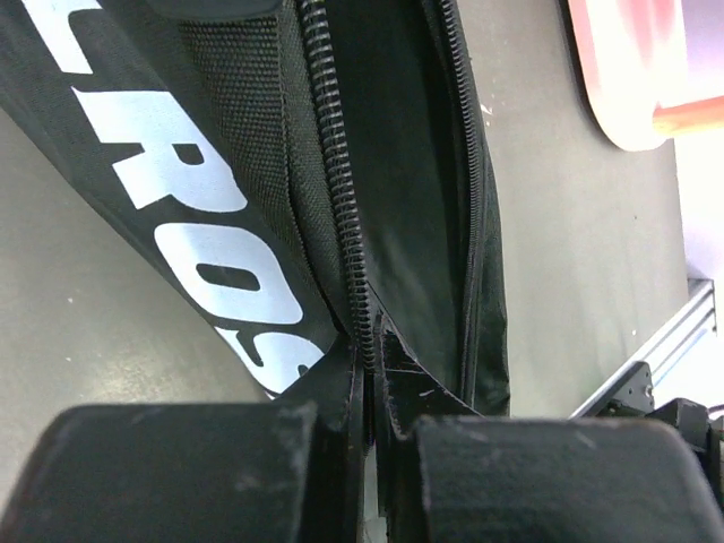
farther object (point (532, 147) | point (143, 303)): point (532, 147)
measured distance point (620, 285) to point (52, 180) (cm): 51.8
measured depth of point (613, 52) (cm): 40.3
point (614, 260) z distance from camera (cm): 47.9
dist point (134, 370) to point (532, 147) (cm): 34.8
